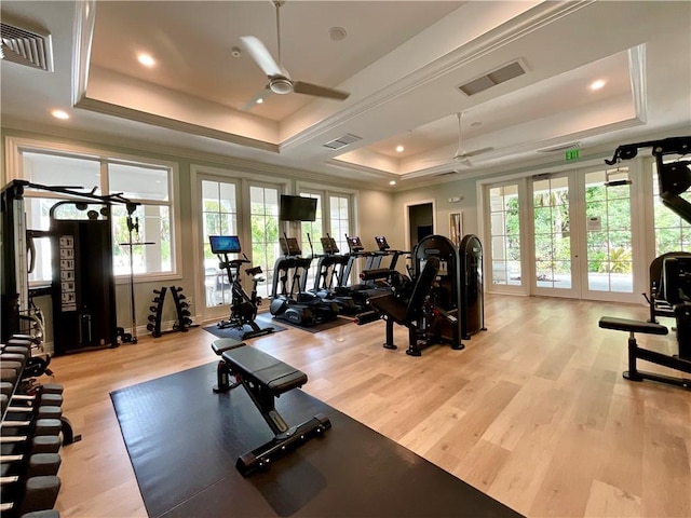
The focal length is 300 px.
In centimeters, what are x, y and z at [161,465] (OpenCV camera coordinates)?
(-114, 128, 188)

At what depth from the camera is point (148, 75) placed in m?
4.01

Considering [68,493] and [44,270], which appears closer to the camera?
[68,493]

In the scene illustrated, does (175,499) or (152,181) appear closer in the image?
(175,499)

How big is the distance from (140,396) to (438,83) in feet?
14.6

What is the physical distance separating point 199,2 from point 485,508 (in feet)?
14.5

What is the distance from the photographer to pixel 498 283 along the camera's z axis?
25.1 feet

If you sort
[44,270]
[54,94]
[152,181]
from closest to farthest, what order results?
[54,94], [44,270], [152,181]

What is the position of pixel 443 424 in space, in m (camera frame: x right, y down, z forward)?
(0.71, 1.21, 2.21)

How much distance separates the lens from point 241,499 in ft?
5.31

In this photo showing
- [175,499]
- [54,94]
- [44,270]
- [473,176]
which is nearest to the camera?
[175,499]

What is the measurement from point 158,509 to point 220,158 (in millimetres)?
5385

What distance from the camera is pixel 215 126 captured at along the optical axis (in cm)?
482

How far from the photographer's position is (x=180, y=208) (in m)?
5.27

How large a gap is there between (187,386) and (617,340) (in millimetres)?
5027

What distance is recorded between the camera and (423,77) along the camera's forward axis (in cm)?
339

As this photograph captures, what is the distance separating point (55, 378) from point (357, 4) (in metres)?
4.89

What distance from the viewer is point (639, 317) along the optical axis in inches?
191

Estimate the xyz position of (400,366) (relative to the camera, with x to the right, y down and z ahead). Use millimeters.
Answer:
(587, 1156, 3266)

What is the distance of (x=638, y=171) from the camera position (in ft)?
18.6

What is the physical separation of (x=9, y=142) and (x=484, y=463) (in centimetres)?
609

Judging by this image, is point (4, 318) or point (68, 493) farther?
point (4, 318)

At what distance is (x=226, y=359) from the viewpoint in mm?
2396
